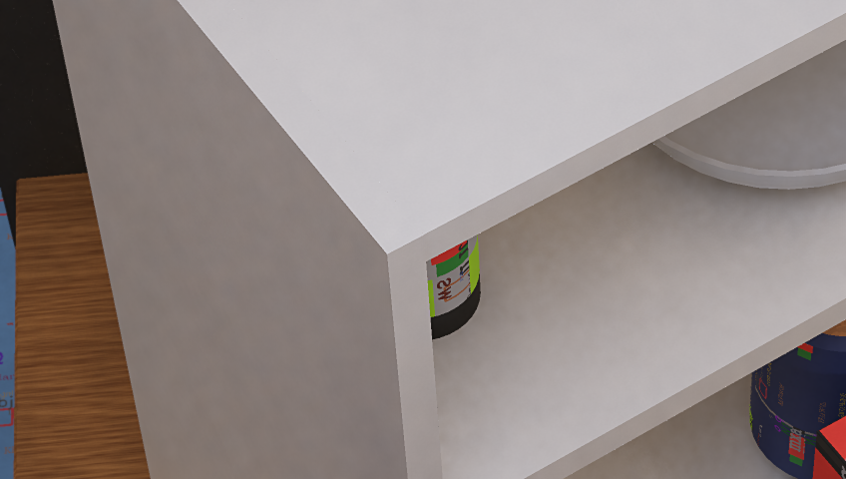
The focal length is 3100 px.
Input: what depth is point x=734, y=352 at
Tell me briefly.
Output: Maybe 1.2 m.
Input: Which of point x=836, y=473 or point x=100, y=258 is the shorter distance from the camera? Answer in a sentence.
Output: It's point x=836, y=473.
Input: Who's farther from the camera here, point x=666, y=130 or point x=151, y=431? Answer in a sentence.
Output: The farther one is point x=151, y=431.
